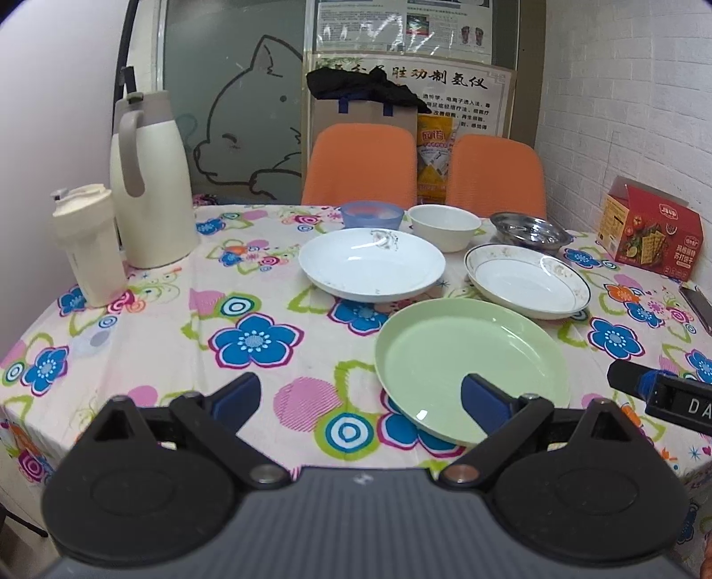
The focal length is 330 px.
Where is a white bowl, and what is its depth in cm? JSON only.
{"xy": [453, 220], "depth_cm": 52.7}
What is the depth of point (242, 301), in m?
0.357
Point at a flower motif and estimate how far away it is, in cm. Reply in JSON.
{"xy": [258, 340], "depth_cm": 30.4}
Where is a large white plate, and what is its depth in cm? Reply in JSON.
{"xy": [377, 266], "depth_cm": 43.9}
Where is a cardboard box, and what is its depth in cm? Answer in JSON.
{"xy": [649, 230], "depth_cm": 46.0}
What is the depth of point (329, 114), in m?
1.172
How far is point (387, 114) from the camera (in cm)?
117.0
